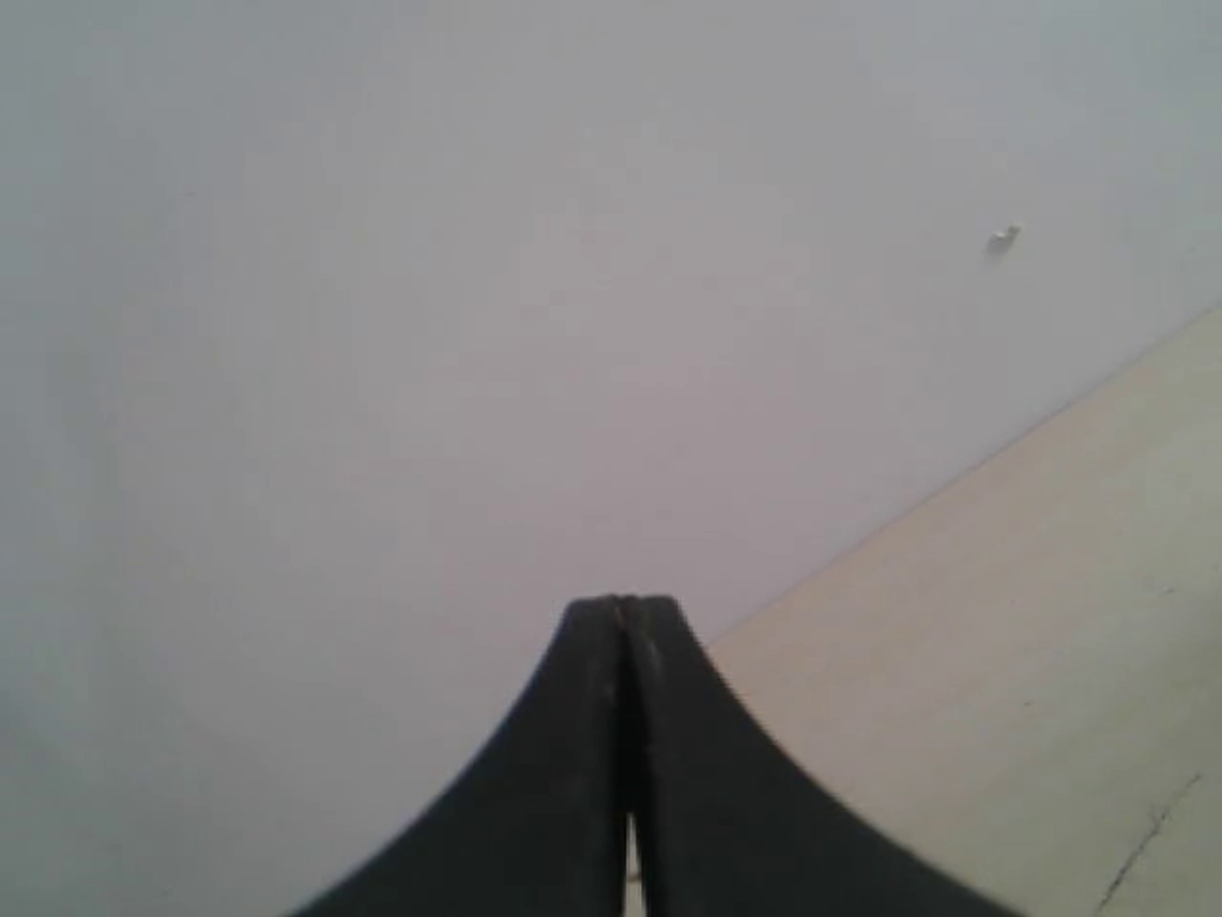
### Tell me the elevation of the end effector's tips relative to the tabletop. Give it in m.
0.254 m

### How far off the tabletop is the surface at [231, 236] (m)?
0.444 m

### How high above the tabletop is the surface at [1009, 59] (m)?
0.215 m

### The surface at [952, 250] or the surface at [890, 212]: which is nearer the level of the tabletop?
the surface at [952, 250]

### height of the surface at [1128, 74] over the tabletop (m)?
0.162 m

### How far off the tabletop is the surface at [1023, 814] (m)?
0.000 m

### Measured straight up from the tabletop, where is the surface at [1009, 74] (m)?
0.208 m

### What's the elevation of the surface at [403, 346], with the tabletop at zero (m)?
0.319 m

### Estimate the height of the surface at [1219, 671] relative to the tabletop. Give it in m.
0.000 m

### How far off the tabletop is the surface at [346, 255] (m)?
0.388 m

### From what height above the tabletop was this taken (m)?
0.299 m

